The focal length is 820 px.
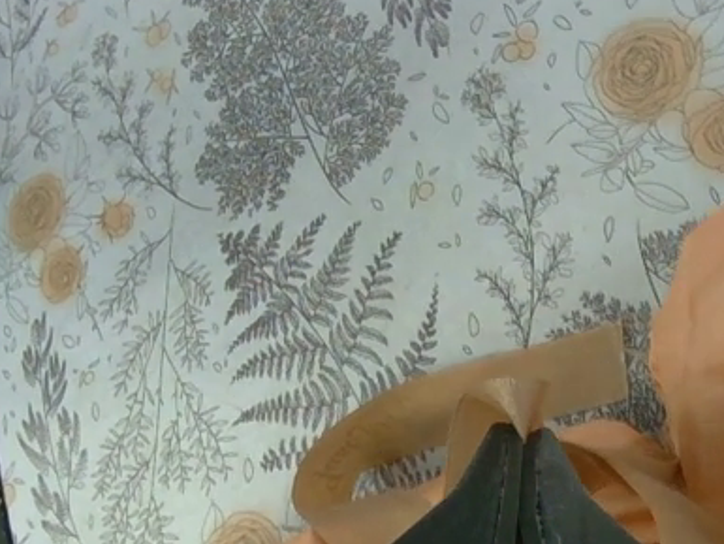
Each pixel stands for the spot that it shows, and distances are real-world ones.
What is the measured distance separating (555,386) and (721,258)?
3.70 inches

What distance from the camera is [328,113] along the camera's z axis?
356 mm

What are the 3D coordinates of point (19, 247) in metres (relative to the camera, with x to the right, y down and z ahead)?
(-0.163, -0.010, 0.438)

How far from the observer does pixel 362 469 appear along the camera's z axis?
11.46 inches

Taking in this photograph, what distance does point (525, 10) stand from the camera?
31.7cm

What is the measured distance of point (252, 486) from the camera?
0.326 meters

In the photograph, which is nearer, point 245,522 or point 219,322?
point 245,522

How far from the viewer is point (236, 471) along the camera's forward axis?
1.092ft

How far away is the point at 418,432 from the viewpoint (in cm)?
28.4

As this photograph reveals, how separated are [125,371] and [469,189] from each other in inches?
6.89

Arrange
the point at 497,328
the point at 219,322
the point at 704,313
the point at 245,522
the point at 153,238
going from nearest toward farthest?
the point at 704,313, the point at 497,328, the point at 245,522, the point at 219,322, the point at 153,238

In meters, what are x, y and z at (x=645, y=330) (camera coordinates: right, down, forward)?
(0.093, 0.019, 0.257)

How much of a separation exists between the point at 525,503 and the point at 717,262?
4.55 inches

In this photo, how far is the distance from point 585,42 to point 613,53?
0.013 metres

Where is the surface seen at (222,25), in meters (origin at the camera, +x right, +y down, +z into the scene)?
(-0.061, -0.112, 0.405)

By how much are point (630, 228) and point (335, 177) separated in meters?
0.128

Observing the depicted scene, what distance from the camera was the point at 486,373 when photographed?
11.17 inches

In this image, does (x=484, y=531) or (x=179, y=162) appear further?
(x=179, y=162)

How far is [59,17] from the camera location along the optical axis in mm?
471

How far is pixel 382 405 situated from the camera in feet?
0.937

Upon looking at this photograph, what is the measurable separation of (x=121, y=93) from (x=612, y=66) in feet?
0.807

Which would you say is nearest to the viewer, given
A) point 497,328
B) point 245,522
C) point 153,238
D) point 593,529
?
point 593,529
